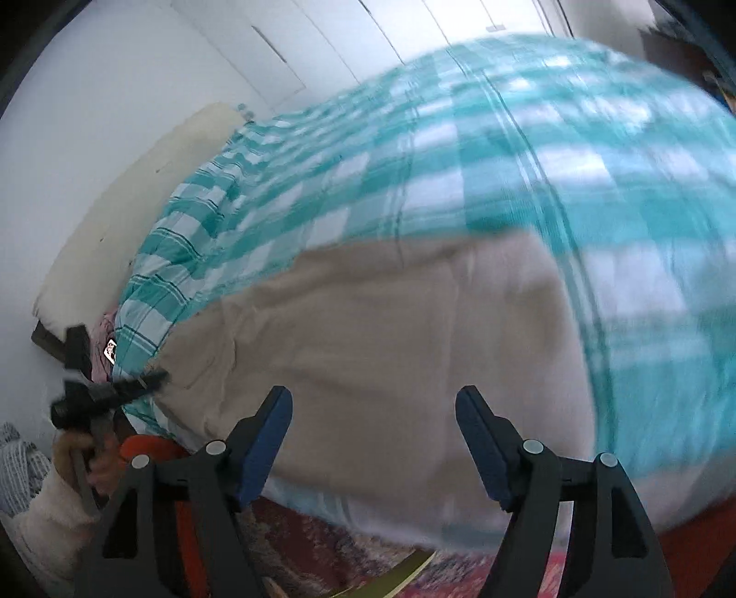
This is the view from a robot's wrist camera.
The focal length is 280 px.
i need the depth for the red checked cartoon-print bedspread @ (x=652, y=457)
not visible

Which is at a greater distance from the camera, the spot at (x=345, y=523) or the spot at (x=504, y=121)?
the spot at (x=504, y=121)

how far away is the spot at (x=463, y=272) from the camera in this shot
21.7 centimetres

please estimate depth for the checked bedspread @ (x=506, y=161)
27.4 centimetres

